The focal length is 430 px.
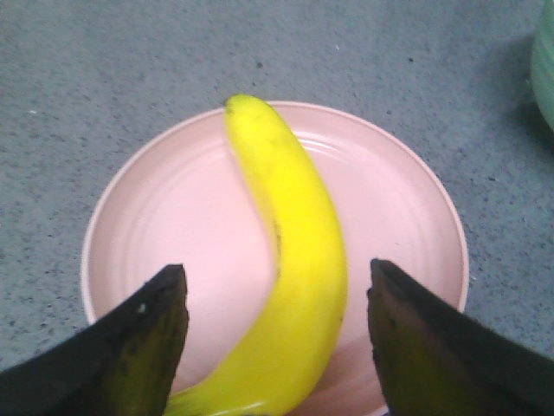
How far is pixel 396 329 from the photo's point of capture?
0.093 metres

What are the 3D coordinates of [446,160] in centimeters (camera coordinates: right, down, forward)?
(12.0, -2.1, 30.4)

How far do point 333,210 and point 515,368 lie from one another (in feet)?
0.523

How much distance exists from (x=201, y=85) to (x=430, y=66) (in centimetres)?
19.6

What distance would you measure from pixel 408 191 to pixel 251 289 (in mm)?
113

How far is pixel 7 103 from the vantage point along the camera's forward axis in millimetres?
321

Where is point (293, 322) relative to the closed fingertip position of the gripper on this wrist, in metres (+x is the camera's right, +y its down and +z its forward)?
(0.007, 0.023, 0.066)

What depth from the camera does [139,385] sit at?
0.076 metres

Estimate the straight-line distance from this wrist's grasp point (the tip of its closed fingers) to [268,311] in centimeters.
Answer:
7.4

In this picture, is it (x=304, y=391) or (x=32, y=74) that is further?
(x=32, y=74)

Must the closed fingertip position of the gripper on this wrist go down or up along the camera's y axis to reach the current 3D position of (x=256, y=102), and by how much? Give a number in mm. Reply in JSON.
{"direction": "up", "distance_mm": 86}

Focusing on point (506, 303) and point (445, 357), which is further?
point (506, 303)

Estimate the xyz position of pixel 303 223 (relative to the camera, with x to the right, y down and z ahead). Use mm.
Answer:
(13, 16, 209)

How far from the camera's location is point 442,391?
0.231ft

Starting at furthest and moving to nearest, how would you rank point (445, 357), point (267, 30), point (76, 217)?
point (267, 30), point (76, 217), point (445, 357)

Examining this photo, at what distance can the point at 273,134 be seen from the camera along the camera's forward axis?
242 millimetres

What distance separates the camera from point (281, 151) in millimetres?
235

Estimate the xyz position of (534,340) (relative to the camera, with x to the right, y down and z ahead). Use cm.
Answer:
(13.7, 8.0, 23.0)

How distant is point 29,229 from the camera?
0.840 feet

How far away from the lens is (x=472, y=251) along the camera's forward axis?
0.854 ft

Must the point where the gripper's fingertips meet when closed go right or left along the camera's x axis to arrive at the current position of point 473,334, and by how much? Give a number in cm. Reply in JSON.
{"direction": "right", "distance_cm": 3.5}

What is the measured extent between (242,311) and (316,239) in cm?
6.1

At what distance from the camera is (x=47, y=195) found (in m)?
0.271

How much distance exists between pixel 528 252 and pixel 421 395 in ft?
0.725

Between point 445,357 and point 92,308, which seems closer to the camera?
point 445,357

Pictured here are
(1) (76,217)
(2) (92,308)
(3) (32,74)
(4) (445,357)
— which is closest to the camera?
(4) (445,357)

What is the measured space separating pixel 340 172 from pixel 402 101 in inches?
3.87
